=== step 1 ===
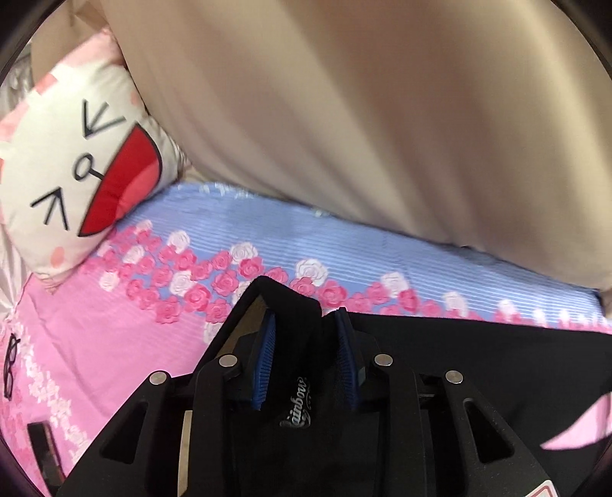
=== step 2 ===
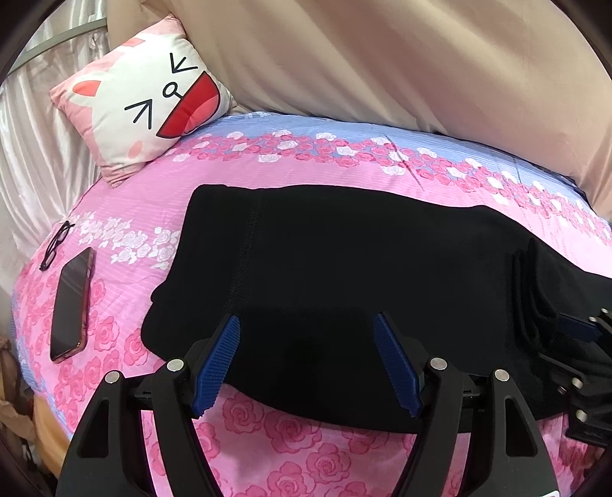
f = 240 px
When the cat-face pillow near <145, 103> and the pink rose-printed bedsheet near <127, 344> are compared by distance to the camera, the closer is the pink rose-printed bedsheet.
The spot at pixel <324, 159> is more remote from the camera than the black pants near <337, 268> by one hundred sixty-three millimetres.
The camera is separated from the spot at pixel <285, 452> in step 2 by one hundred fourteen millimetres.
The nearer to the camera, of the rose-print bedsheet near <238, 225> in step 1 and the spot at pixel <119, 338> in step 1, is the spot at pixel <119, 338> in step 1.
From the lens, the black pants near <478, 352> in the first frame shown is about one hundred eighty-five millimetres away.
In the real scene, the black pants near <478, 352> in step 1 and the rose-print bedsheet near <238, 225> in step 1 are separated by three hundred thirty-nine millimetres, point to point.
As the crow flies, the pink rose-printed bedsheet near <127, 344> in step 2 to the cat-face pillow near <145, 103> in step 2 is four hundred fifty millimetres.
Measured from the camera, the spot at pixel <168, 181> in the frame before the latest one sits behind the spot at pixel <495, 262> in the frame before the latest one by fifty-three millimetres.
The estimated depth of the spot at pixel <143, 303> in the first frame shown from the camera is two hundred twenty-six millimetres.
